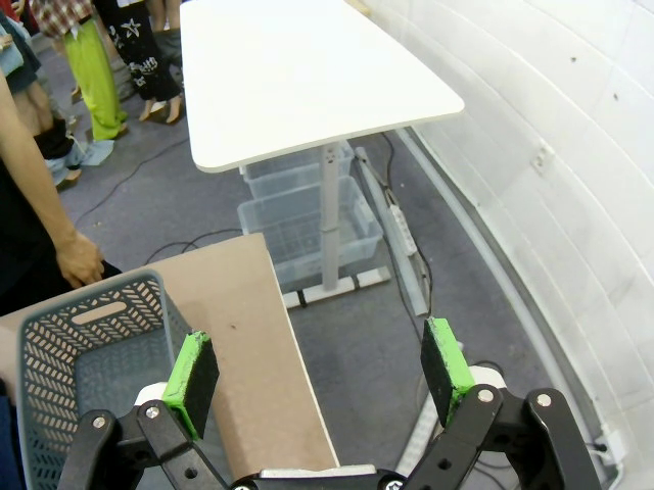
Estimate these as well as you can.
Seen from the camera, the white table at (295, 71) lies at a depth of 82.0 centimetres.
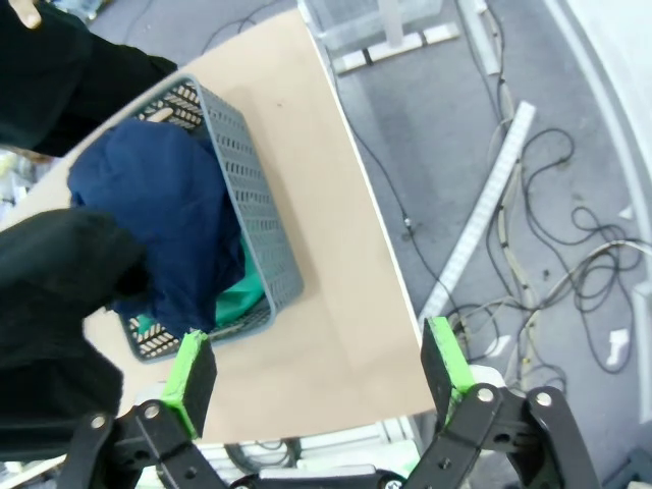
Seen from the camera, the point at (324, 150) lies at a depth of 46.4 centimetres.
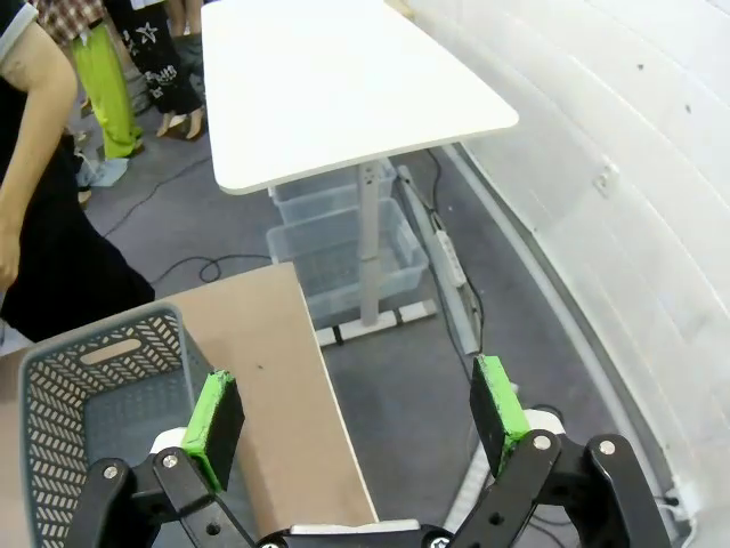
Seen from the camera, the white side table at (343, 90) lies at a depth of 79.6 centimetres.
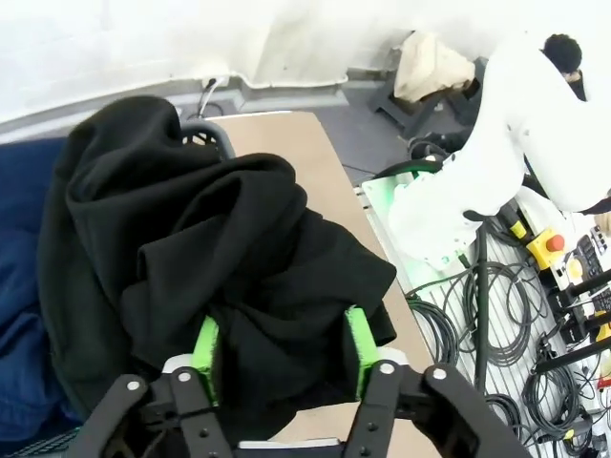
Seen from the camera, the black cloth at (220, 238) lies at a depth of 13.5 centimetres.
